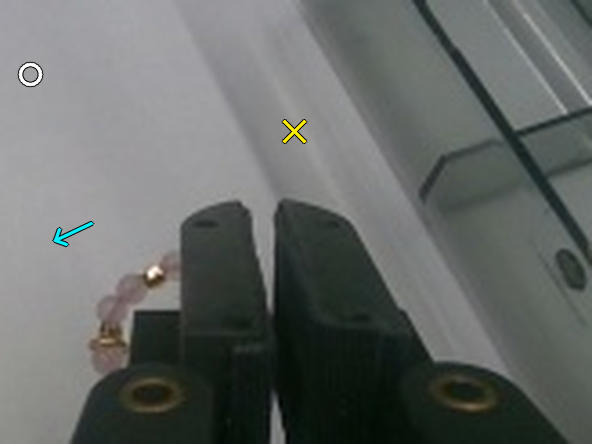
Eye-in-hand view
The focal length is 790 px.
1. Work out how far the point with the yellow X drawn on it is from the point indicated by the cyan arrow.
~6 cm
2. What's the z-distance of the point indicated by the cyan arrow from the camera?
~15 cm
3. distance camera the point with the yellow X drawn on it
~17 cm
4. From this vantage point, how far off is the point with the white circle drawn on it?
~17 cm
